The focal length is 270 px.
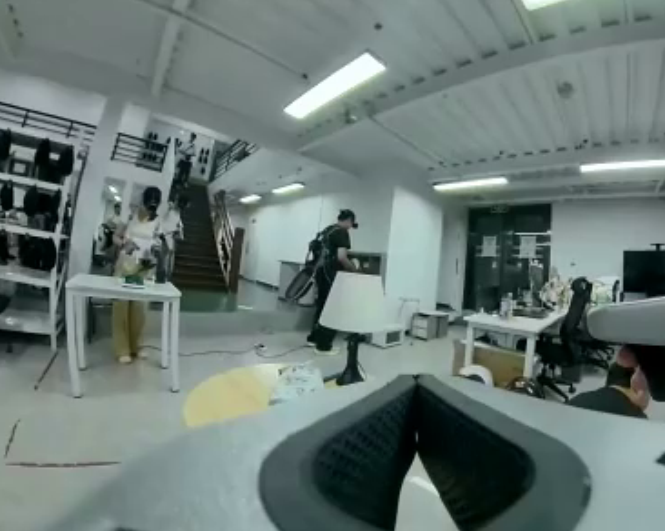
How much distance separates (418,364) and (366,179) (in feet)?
10.243

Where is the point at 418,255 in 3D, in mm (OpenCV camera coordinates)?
(1436, -159, 4454)

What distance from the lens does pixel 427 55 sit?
183.5 centimetres

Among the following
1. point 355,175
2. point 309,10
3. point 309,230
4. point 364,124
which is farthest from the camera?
point 309,230

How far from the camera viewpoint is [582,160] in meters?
2.418

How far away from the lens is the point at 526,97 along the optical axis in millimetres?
1937

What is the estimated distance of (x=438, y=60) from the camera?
6.128 feet

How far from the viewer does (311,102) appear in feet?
7.506

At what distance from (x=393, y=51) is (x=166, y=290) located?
264.5 cm

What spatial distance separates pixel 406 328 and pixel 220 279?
374.0 centimetres

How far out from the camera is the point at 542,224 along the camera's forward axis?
12.692 feet

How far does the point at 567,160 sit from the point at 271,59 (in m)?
3.783

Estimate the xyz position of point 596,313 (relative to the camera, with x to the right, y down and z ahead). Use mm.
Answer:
(182, 40, 135)

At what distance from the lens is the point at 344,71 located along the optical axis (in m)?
1.769

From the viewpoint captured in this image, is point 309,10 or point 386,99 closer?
point 309,10

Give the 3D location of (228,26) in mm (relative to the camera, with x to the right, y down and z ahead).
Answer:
(-1032, -1974, 1901)

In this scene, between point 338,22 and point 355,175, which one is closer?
point 338,22

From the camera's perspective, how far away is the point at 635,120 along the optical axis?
59.51 inches

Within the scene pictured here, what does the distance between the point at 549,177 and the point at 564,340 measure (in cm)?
295.6

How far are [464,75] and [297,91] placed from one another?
1845 mm

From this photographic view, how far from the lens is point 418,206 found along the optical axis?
4.424 m

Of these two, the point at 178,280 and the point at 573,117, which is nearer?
the point at 573,117

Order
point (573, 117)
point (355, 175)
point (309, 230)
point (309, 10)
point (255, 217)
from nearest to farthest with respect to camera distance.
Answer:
point (309, 10)
point (573, 117)
point (355, 175)
point (309, 230)
point (255, 217)
